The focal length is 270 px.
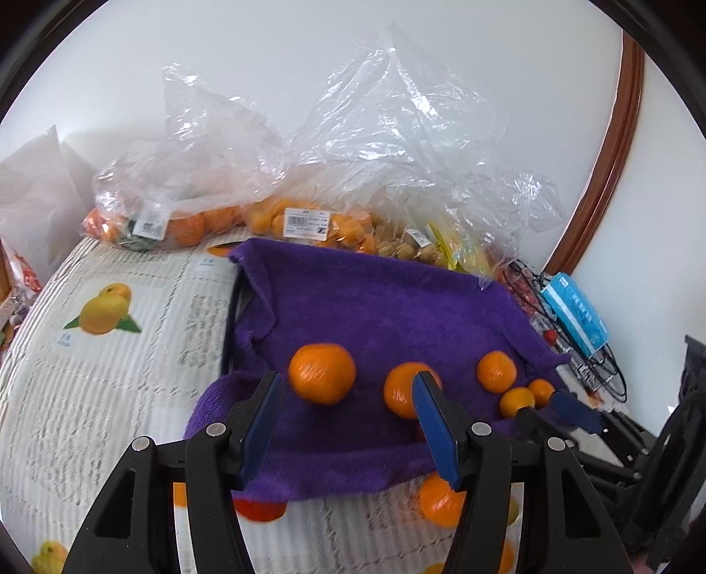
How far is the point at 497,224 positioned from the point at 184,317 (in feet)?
1.017

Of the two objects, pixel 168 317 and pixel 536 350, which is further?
pixel 536 350

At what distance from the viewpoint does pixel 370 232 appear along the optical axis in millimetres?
346

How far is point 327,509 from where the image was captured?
0.128 meters

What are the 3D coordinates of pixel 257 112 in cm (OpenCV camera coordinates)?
(-7.3, -15.5, 16.7)

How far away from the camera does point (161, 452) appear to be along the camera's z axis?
0.205 ft

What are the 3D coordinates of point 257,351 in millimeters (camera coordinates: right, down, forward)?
(-68, 33, 191)

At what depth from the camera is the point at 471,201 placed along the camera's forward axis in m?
0.263

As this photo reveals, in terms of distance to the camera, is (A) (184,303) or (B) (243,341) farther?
(A) (184,303)

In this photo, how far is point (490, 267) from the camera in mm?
289

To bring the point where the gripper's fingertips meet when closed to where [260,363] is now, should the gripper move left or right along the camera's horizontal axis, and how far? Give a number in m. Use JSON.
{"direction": "left", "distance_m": 0.058}

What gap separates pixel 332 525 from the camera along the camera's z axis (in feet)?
0.395

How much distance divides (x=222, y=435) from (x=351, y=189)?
0.274m

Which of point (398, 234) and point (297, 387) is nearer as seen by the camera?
point (297, 387)

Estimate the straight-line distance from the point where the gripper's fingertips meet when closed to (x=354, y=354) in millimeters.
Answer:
90

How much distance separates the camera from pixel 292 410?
6.59 inches

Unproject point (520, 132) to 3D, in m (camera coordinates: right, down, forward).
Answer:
(0.329, -0.333, 0.361)

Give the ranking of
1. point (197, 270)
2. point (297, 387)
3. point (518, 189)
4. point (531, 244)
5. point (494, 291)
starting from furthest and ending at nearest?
point (531, 244) > point (494, 291) > point (197, 270) > point (518, 189) > point (297, 387)

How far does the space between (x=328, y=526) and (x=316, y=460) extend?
0.052 meters

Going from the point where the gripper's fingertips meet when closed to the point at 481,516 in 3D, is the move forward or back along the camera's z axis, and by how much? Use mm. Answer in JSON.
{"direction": "back", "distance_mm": 88}

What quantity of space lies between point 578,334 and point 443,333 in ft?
0.986

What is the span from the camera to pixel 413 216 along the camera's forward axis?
33.9 cm

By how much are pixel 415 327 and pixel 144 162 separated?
316 millimetres

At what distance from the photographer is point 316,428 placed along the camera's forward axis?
0.163m

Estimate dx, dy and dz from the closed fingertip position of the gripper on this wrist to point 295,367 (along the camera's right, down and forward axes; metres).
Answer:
(-0.032, 0.003, 0.032)

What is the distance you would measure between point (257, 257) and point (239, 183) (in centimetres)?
7.0

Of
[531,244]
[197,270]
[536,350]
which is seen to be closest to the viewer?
[197,270]
